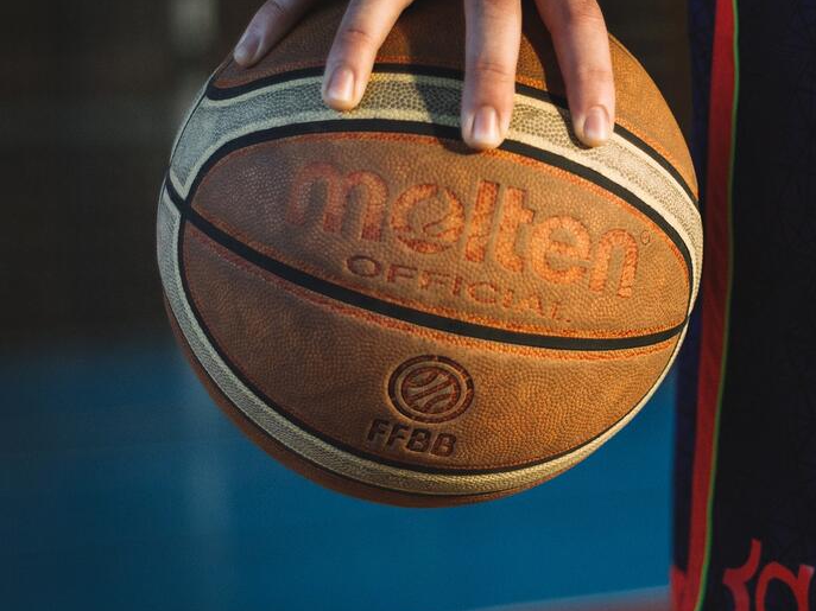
Q: i need the depth for the basketball at (425, 262)
Give it in cm. Reply in plain English.
A: The basketball at (425, 262) sits 96.6 cm from the camera.
